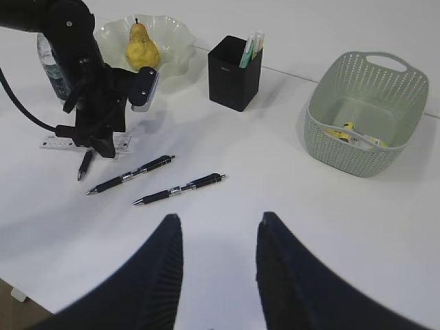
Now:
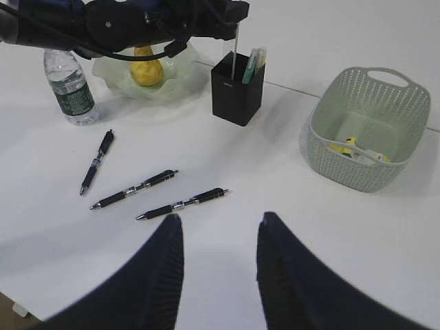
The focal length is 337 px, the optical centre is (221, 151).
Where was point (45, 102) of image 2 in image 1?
[39, 86]
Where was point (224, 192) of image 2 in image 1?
[221, 177]
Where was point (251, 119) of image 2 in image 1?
[248, 105]
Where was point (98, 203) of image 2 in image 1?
[95, 188]
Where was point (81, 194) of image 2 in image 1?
[79, 180]
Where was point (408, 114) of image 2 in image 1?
[405, 99]
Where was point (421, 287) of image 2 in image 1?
[416, 270]
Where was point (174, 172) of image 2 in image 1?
[170, 158]
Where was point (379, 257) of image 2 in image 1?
[375, 241]
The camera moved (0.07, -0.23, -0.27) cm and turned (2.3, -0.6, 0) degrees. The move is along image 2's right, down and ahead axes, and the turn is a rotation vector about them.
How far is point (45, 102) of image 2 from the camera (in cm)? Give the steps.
Same point in image 1: (39, 86)
Lens distortion: small
Corrected for the turn = (39, 86) rotated by (-2.3, 0.6, 0) degrees = (45, 100)
Disparity in y = 100 - 102 = -2 px, too small to triangulate
Depth ≈ 70.4 cm
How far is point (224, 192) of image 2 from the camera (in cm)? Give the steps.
Same point in image 1: (221, 177)
Lens distortion: small
Corrected for the turn = (221, 177) rotated by (-2.3, 0.6, 0) degrees = (225, 191)
Disparity in x = 225 - 224 = 1 px, too small to triangulate
Depth ≈ 53.6 cm
